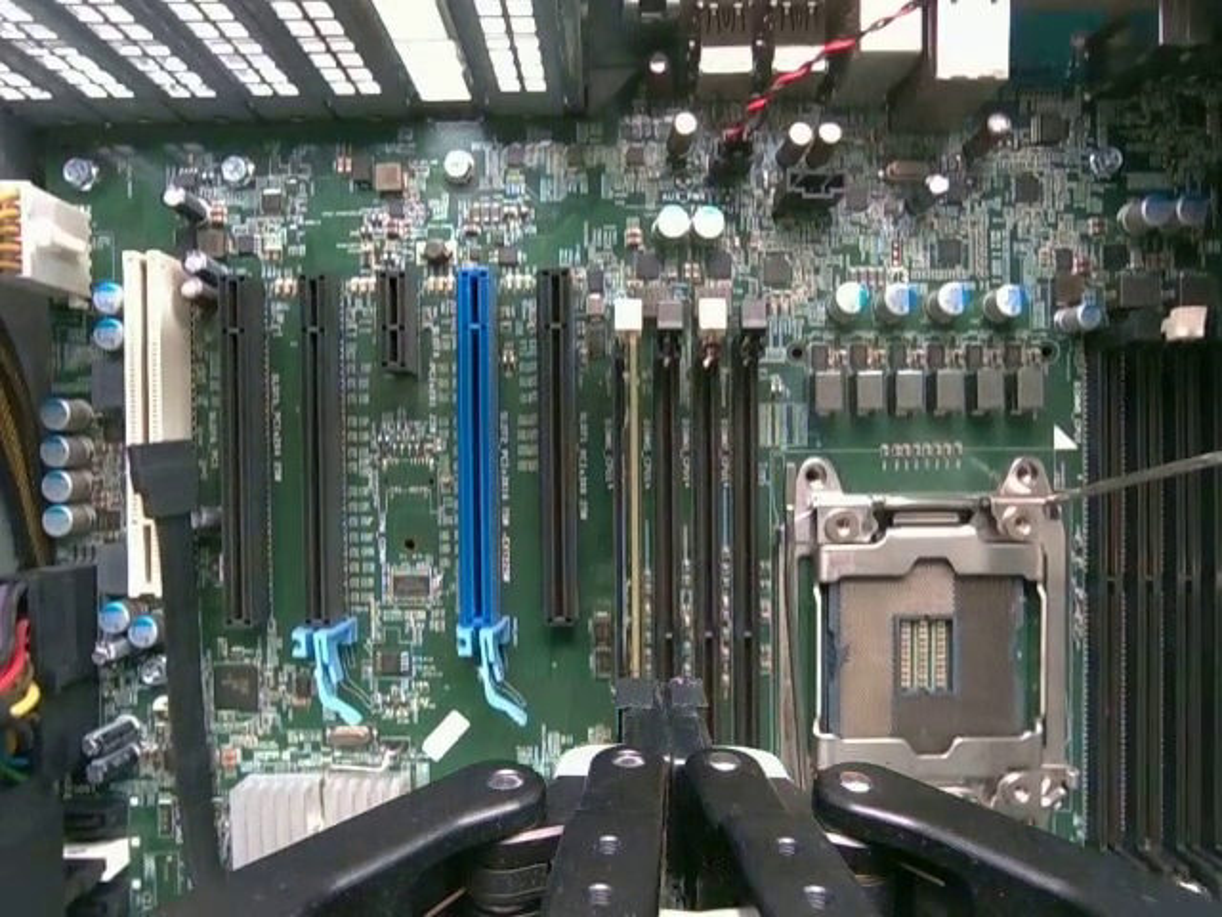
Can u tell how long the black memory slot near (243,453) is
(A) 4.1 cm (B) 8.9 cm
(B) 8.9 cm
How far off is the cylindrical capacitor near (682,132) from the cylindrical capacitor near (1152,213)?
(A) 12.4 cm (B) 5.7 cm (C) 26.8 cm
(A) 12.4 cm
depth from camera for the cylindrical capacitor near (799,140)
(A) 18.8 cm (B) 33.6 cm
(A) 18.8 cm
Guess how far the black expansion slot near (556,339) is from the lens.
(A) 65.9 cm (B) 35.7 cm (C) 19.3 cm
(C) 19.3 cm
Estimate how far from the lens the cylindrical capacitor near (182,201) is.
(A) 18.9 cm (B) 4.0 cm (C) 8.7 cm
(A) 18.9 cm
